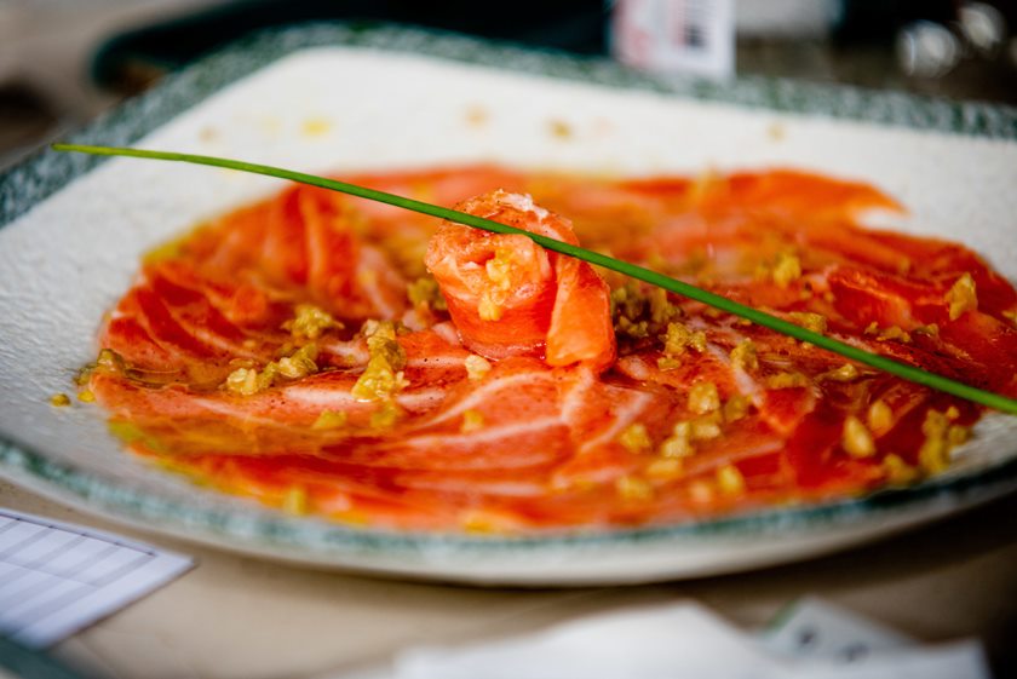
**What's the actual width across the rolled salmon piece at column 521, row 287? Use a full sentence.**
The estimated width of the rolled salmon piece at column 521, row 287 is 0.046 m.

**Depth estimate for the rolled salmon piece at column 521, row 287, please. Use a full sentence.**
Seen from the camera, the rolled salmon piece at column 521, row 287 lies at a depth of 0.346 m.

